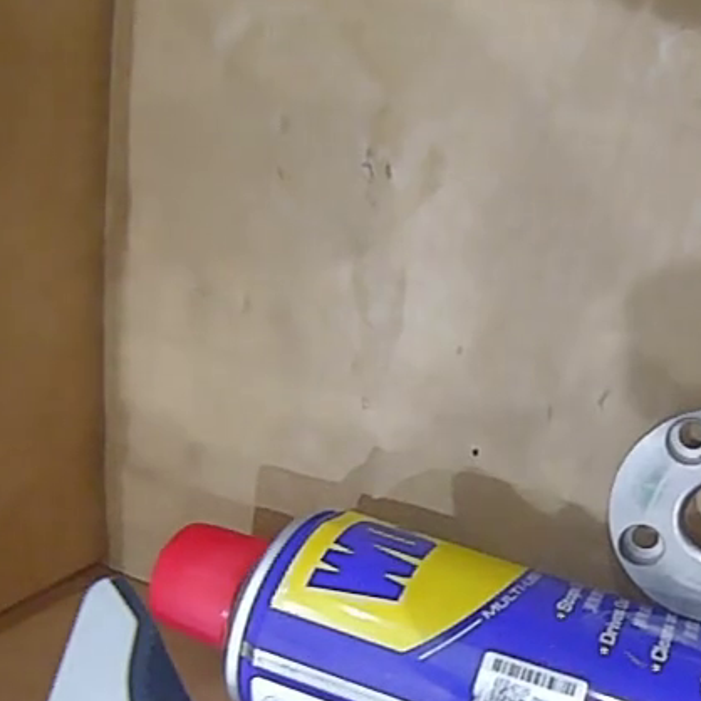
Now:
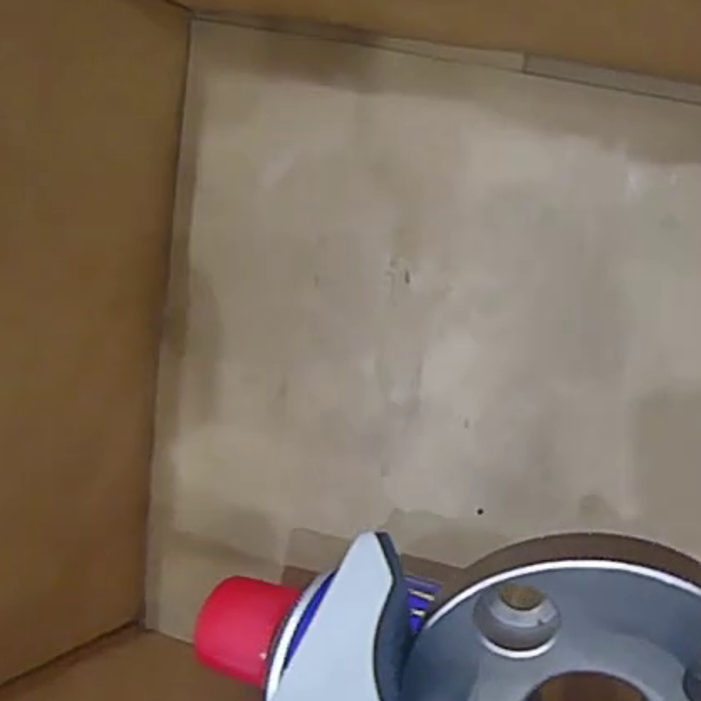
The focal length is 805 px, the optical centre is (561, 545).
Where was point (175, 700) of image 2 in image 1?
hidden
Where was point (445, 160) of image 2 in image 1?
[429, 21]
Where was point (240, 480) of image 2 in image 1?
[203, 409]
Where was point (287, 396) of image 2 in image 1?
[251, 313]
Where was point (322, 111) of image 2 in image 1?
out of view
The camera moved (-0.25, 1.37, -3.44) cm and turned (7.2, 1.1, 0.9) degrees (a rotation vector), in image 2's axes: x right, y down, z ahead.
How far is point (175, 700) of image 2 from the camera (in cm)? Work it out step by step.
Match in image 1: hidden, so can't triangulate
Depth by eye ≈ 27.3 cm
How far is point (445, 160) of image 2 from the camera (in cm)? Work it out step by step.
Match in image 1: (429, 21)
Lens distortion: too large to triangulate
Depth by eye ≈ 23.8 cm
